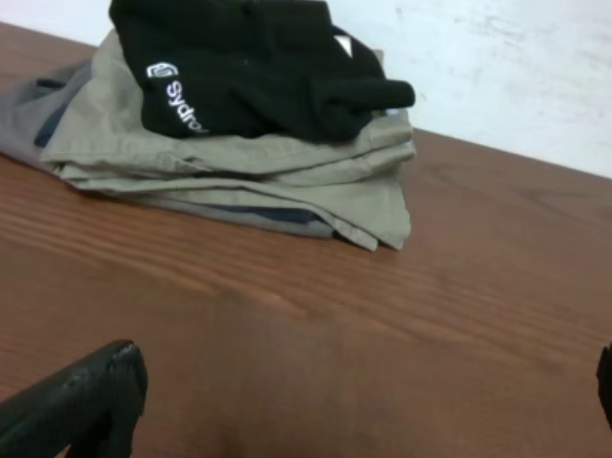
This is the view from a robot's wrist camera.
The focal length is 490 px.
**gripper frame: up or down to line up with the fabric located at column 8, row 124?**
Down

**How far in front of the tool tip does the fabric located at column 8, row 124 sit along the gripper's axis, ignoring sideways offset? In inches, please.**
11.2 inches

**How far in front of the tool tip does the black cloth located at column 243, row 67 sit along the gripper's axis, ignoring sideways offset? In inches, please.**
12.3 inches

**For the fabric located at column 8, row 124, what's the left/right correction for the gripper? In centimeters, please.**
Left: 28.2 centimeters

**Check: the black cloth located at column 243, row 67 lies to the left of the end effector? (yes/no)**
Yes

